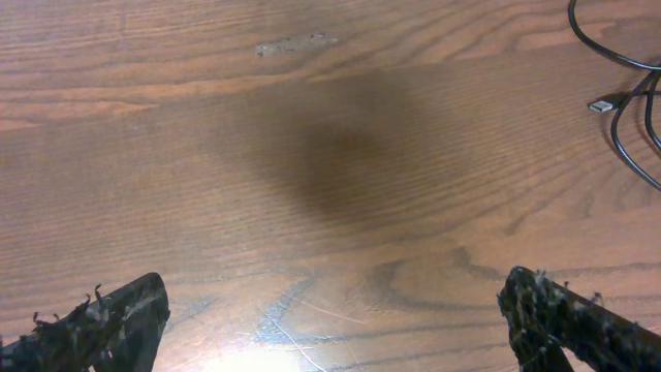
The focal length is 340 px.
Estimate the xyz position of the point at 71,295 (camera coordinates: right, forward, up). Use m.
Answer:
(-0.205, 0.266, -0.089)

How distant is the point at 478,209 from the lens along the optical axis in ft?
0.987

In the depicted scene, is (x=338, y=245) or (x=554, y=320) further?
(x=338, y=245)

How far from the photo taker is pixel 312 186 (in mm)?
298

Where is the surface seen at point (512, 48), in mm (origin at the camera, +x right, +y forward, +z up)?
(194, 348, 143)

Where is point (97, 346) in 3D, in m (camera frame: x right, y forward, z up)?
(-0.046, 0.067, -0.033)

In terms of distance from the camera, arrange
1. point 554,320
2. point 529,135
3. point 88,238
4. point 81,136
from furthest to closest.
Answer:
point 529,135
point 81,136
point 88,238
point 554,320

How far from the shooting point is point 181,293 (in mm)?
270

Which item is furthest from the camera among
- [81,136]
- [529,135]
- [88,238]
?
[529,135]

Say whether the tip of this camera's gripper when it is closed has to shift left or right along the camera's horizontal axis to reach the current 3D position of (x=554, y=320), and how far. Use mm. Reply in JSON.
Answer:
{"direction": "right", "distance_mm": 50}

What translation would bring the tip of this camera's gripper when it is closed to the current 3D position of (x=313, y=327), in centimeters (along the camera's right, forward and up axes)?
(-1.1, 17.4, -8.0)

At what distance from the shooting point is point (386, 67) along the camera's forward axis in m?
0.334

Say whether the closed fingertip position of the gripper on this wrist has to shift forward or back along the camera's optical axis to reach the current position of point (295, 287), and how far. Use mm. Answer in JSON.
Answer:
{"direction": "forward", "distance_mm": 181}

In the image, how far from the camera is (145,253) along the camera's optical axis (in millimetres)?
277

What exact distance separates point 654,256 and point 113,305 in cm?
40.9

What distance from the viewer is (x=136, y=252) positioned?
277mm

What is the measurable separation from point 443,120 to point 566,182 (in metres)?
0.128

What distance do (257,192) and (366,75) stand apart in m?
0.155

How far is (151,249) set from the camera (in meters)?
0.278

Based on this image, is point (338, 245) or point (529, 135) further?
point (529, 135)

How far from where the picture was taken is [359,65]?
0.333 metres

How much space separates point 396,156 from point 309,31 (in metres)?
0.156

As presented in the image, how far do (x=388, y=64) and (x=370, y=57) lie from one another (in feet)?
0.066

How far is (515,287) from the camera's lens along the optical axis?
3.47 inches

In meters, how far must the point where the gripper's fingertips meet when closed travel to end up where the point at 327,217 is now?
0.197

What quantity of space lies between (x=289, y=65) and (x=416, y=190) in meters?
0.172
